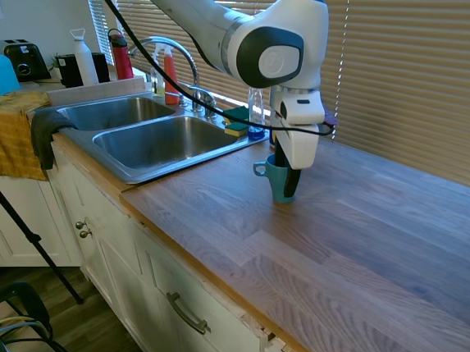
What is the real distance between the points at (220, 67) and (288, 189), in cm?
25.7
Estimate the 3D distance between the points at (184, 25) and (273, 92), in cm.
17.0
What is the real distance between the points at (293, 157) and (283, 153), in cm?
15.6
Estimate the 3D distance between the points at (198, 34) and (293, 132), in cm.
21.4
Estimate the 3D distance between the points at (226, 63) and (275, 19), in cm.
9.0
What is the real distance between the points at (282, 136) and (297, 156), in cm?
8.6
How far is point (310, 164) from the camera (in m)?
0.549
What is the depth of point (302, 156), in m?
0.537
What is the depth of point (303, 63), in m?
0.493
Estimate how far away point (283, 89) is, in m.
0.533
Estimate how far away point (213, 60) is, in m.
0.514
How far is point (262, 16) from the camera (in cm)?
44.7
